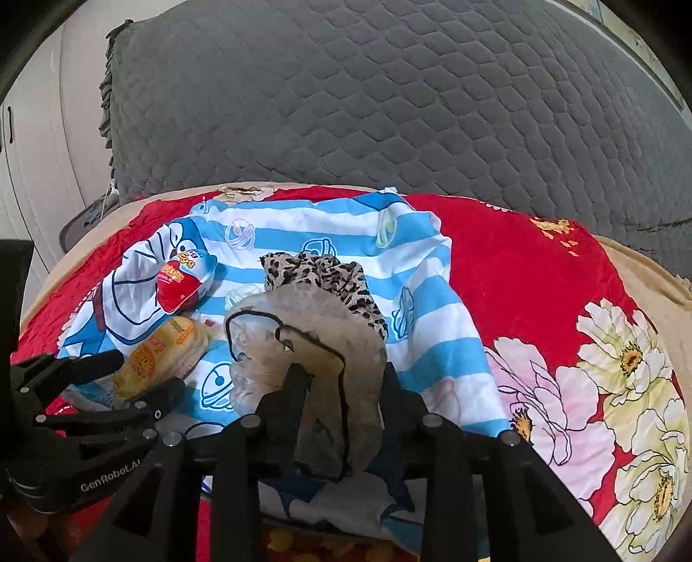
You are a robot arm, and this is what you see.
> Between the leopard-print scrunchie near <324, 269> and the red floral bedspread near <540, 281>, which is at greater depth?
the red floral bedspread
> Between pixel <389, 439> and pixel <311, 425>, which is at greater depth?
pixel <311, 425>
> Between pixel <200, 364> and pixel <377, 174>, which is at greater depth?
pixel <377, 174>
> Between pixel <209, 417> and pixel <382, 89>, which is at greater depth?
pixel <382, 89>
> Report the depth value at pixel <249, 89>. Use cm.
roughly 36.0 cm
